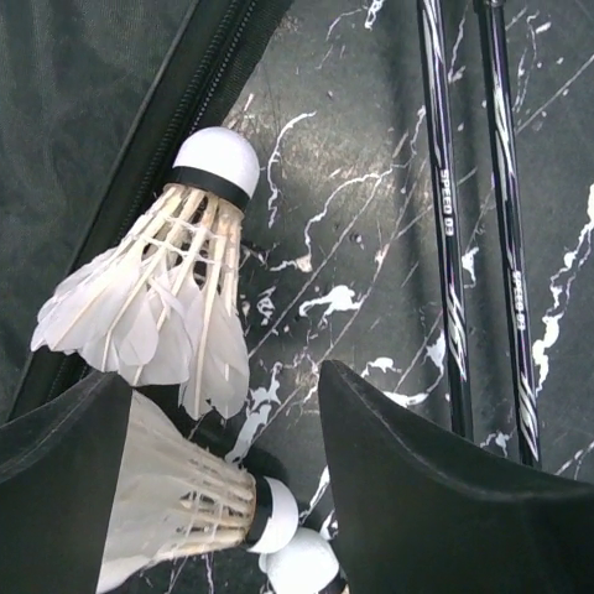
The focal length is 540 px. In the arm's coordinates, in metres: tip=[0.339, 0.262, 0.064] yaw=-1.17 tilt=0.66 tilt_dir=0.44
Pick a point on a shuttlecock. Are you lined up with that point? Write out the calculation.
Shuttlecock: at (139, 312)
Where the gripper would land if it went straight down: (224, 366)
Offset right in the image ≈ -0.023 m
Offset up in the image ≈ 0.017 m
Image right, in the arm's axes = (cos(yaw), sin(yaw)) = (cos(-1.17), sin(-1.17)) = (0.390, -0.921)
Image up, in the arm's axes = (-sin(yaw), cos(yaw)) = (0.921, 0.390)
Move = offset right × image right + offset up × image up = -0.023 × (0.390, -0.921) + 0.017 × (0.921, 0.390) = (0.007, 0.028) m
New position = tip + move = (0.339, 0.262) + (0.007, 0.028) = (0.346, 0.290) m
Distance to move = √(0.007² + 0.028²) = 0.029 m
Lined up (within 0.02 m)? 0.029 ≥ 0.02, so no
